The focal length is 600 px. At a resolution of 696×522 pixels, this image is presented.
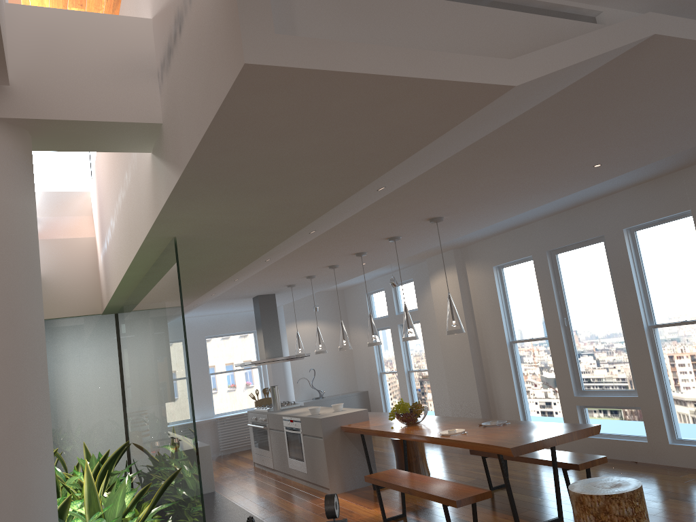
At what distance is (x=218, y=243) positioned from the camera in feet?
11.8

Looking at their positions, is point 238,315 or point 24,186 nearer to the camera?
point 24,186

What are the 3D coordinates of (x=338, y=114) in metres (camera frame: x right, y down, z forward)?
(-0.03, -0.46, 1.91)

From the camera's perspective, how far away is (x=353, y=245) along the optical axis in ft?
19.2

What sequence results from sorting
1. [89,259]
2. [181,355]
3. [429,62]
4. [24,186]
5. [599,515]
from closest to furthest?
[429,62]
[24,186]
[181,355]
[599,515]
[89,259]

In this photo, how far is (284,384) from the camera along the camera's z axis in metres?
11.5

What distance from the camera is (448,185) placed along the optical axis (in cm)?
407

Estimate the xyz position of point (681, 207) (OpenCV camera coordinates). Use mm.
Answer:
(3054, -489, 5521)

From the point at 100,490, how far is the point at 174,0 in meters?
3.10

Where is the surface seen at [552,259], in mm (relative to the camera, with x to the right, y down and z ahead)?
(2394, -20, 7042)

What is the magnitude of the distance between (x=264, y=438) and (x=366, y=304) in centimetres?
346

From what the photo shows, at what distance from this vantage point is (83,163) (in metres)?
7.83

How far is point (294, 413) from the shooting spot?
25.4 ft

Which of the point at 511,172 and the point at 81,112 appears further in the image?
the point at 511,172

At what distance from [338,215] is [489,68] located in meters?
2.03

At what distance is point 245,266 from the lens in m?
4.59

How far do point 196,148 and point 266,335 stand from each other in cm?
709

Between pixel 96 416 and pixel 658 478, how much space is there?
17.8ft

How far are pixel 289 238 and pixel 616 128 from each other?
2.00 meters

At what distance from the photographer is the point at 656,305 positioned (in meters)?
5.94

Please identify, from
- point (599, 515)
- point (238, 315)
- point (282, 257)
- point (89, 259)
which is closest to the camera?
point (599, 515)

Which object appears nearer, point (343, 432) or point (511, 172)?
point (511, 172)

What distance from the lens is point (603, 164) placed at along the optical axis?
4.13 m
